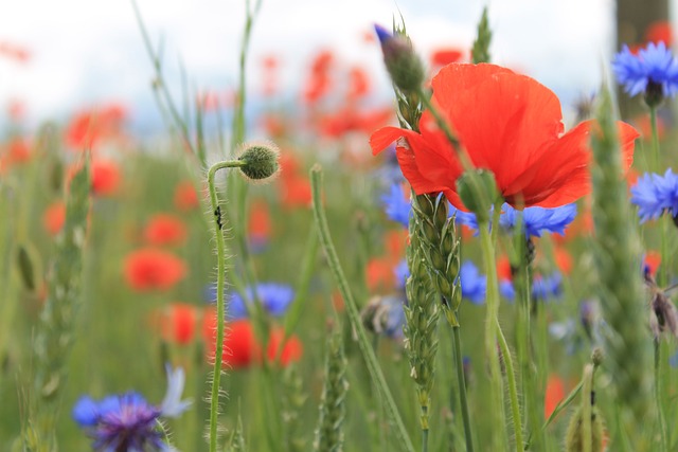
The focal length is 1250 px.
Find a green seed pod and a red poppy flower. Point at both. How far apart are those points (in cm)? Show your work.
Green seed pod: at (478, 192), depth ≈ 33.9 cm
Red poppy flower: at (499, 140), depth ≈ 39.0 cm
Offset across the image ≈ 2.1 cm
Depth offset = 39.0 - 33.9 = 5.1 cm
Distance = √(offset across the image² + depth offset²) = √(2.1² + 5.1²) = 5.5 cm
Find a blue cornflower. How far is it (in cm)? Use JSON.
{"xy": [539, 219], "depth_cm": 47.4}
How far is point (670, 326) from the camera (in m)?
0.394
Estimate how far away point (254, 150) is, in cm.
41.1
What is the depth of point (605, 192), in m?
0.302
